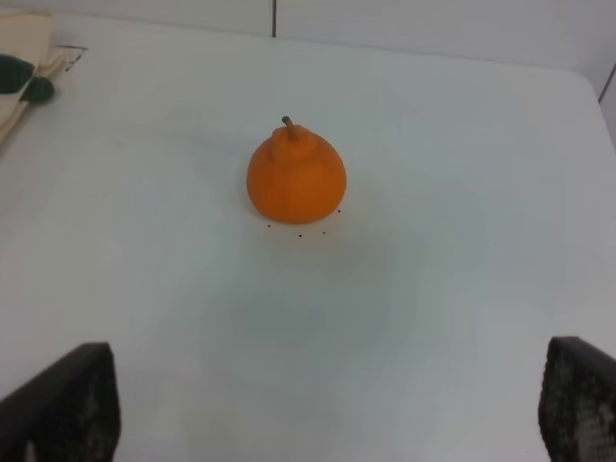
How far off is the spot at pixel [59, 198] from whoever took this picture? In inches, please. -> The z-distance from the camera to the spot at pixel [59, 198] is 20.3 in.
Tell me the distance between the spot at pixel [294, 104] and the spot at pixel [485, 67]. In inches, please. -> Between the spot at pixel [294, 104] and the spot at pixel [485, 67], the distance is 9.4 in.
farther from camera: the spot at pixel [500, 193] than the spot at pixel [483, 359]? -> Yes
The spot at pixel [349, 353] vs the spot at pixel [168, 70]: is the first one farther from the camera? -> No
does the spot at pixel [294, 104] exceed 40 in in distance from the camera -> No
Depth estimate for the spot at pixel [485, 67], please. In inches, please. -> The camera depth at the spot at pixel [485, 67] is 27.2 in.
